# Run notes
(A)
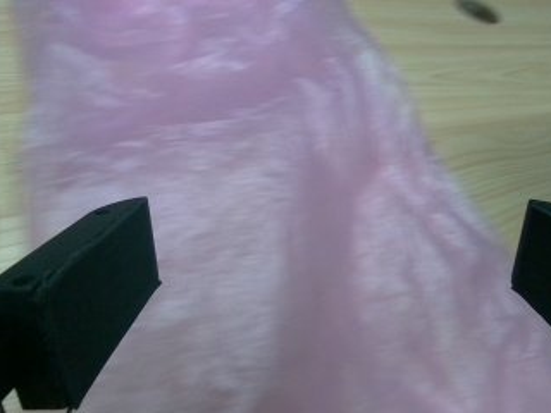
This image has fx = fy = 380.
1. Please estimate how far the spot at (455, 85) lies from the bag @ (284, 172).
173mm
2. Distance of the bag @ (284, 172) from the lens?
197mm
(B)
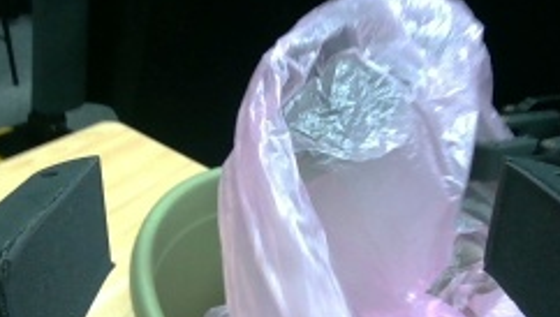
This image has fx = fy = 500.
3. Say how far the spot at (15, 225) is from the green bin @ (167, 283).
218mm
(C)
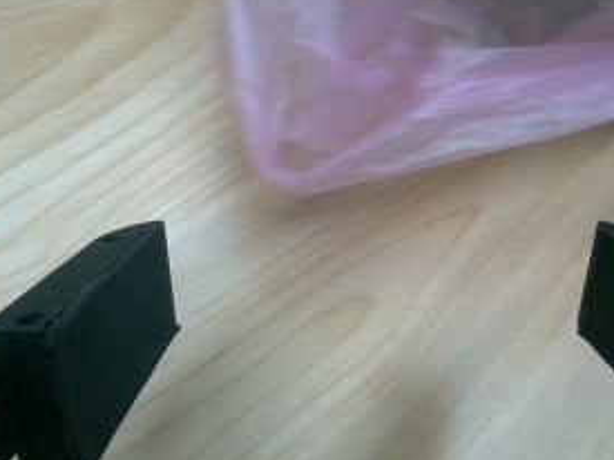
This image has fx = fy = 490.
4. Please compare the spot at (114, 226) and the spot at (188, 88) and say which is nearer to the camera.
The spot at (114, 226)
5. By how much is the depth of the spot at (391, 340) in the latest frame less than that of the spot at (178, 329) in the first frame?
21mm
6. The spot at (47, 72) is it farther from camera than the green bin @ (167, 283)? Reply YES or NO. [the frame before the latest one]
YES
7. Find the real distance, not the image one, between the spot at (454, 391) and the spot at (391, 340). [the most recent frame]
20mm
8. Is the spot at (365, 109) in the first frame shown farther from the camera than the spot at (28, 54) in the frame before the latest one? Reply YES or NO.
NO
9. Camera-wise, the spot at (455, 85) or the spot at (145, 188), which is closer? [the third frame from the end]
The spot at (145, 188)
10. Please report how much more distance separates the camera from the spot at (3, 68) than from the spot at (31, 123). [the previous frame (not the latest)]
506mm
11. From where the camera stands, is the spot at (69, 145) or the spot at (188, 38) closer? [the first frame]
The spot at (69, 145)
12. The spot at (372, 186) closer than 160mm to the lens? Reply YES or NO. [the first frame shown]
NO
